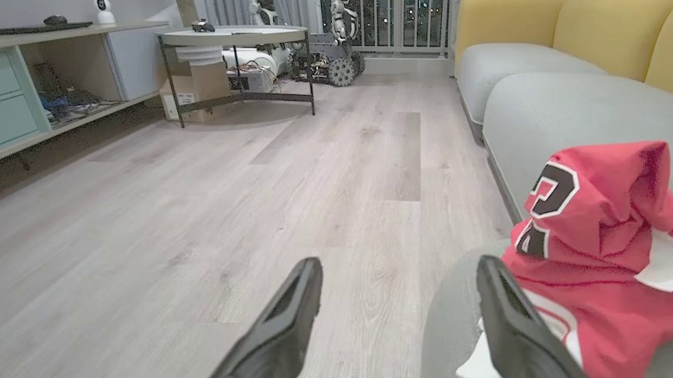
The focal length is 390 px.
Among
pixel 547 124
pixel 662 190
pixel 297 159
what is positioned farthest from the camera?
pixel 297 159

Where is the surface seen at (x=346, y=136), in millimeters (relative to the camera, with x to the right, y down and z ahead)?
(56, -260, 1999)

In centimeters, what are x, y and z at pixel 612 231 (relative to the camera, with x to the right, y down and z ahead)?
(20.9, 3.2, 26.8)

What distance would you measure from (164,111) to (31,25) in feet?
2.468

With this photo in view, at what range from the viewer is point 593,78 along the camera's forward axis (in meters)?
1.284

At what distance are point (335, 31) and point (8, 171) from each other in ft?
7.287

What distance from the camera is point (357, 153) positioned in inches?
69.86

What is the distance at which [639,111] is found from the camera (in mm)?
888

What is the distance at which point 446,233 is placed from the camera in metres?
1.122

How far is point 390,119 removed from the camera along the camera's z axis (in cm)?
226.1

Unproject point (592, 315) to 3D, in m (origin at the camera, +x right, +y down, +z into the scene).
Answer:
(0.195, 0.097, 0.269)

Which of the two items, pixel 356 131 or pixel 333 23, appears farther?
pixel 333 23

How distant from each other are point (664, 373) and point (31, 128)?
79.20 inches

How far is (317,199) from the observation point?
1.383 m

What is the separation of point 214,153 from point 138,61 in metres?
0.734

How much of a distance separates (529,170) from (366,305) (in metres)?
0.514

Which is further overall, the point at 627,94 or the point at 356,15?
the point at 356,15

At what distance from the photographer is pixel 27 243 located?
1.280 metres

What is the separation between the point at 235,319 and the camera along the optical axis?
34.79 inches

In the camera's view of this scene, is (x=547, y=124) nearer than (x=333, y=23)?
Yes

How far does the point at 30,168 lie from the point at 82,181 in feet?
1.168

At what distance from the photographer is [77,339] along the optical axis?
2.897 ft

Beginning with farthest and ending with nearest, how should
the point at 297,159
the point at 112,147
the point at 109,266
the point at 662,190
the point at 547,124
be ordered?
1. the point at 112,147
2. the point at 297,159
3. the point at 109,266
4. the point at 547,124
5. the point at 662,190
